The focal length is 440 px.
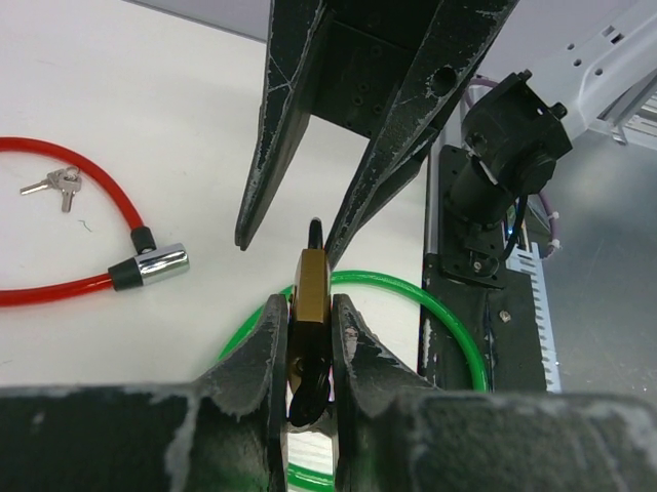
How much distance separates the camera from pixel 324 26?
15.5 cm

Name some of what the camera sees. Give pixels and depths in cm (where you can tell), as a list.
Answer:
- brass padlock (310,288): 12.7 cm
- red cable lock (0,219)

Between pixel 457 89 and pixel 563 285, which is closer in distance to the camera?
pixel 457 89

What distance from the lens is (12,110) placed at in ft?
1.430

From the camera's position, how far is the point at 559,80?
1.211ft

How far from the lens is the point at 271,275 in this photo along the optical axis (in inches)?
15.48

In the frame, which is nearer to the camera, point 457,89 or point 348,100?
point 457,89

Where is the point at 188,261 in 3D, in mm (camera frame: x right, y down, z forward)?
(-116, 13, 364)

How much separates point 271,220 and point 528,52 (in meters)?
0.487

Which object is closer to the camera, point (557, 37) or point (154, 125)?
point (154, 125)

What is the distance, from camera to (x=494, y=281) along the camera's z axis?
1.442 ft

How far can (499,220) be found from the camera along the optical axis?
0.478 meters

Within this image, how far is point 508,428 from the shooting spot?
0.109 ft

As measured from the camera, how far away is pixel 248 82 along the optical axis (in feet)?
1.807

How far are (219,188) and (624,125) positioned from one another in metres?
0.639

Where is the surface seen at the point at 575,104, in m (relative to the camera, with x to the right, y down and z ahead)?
(0.201, -0.116, 0.364)

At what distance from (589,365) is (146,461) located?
1.543 feet

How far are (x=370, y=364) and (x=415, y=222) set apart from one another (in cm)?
40.0
